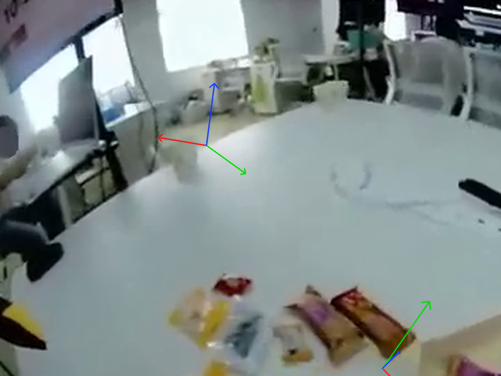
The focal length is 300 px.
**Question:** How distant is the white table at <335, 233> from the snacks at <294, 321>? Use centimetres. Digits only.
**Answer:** 14.8

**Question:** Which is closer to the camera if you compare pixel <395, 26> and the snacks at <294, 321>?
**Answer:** snacks at <294, 321>

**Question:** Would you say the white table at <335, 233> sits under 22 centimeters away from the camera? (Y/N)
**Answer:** N.

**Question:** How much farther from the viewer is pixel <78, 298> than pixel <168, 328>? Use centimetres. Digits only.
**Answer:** 8.4

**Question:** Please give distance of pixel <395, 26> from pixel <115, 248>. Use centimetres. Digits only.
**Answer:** 518.6

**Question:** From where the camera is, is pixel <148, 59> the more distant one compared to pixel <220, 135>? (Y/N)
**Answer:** Y.

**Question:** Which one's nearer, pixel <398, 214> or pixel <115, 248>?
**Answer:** pixel <398, 214>

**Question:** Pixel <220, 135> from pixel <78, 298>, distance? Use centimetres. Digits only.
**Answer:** 343.0

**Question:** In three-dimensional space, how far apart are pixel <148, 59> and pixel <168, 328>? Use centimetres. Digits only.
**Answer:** 497.4

